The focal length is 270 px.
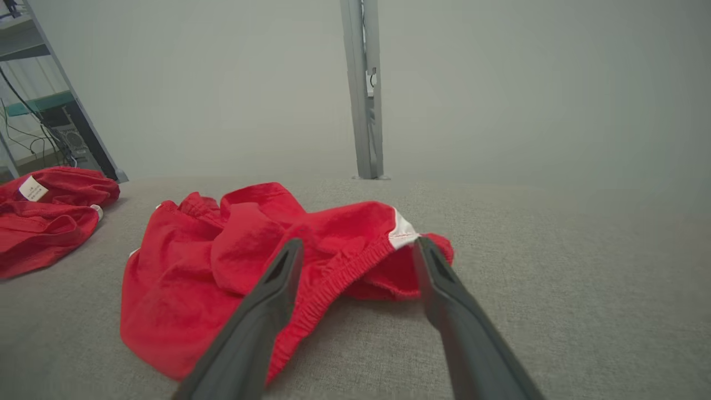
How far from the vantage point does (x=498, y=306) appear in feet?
0.711

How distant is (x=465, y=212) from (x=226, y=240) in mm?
268

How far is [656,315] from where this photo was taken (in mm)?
198

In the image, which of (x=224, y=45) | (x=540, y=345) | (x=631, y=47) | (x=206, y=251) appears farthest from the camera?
(x=224, y=45)

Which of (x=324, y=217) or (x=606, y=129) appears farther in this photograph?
(x=606, y=129)

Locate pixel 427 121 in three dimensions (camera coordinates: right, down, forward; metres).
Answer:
(0.168, -0.234, 0.636)

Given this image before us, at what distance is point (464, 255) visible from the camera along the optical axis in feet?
0.878

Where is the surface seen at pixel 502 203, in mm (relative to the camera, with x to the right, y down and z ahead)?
(191, -24, 353)

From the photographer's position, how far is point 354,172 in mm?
759

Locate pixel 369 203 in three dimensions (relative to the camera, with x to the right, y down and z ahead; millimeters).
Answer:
(11, -15, 224)

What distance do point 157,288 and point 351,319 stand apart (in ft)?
0.526

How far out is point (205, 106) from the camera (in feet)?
2.495

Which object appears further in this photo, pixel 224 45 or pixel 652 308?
pixel 224 45

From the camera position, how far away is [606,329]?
193mm

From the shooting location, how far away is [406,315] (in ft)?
0.710

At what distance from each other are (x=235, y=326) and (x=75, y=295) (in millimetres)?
333

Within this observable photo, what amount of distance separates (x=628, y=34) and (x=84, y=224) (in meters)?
0.931

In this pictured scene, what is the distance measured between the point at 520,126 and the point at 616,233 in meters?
0.379

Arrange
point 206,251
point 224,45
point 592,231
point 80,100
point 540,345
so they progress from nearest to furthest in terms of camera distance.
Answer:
point 540,345 → point 206,251 → point 592,231 → point 224,45 → point 80,100

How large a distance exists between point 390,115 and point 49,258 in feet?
2.106

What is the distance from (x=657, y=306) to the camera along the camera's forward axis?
20.5 cm

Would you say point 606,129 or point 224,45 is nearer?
point 606,129

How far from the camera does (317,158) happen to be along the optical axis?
29.97 inches
